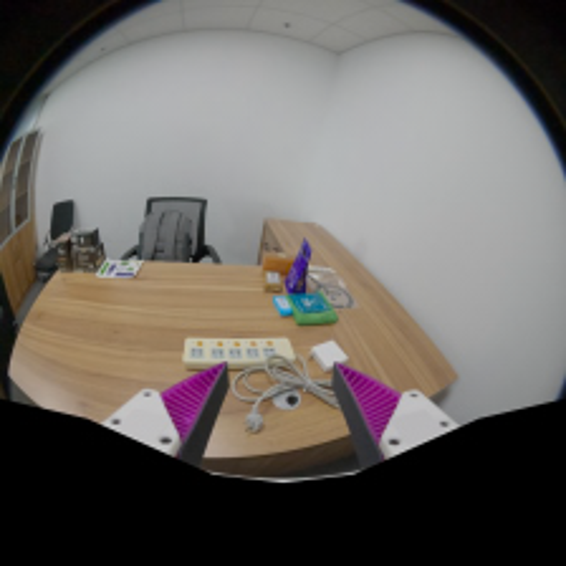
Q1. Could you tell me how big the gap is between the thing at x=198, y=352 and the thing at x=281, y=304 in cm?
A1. 14.8 cm.

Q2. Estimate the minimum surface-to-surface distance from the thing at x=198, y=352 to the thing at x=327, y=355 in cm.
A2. 6.2 cm.

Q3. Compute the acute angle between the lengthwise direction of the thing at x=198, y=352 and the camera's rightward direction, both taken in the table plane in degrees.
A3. 14 deg.

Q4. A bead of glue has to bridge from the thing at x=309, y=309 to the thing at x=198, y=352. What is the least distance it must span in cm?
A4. 12.0 cm.

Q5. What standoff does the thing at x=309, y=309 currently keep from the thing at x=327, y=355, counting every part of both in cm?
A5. 10.2 cm.

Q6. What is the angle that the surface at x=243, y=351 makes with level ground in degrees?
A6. 1 deg.

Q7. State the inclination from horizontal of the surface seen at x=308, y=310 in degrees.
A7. 5 deg.

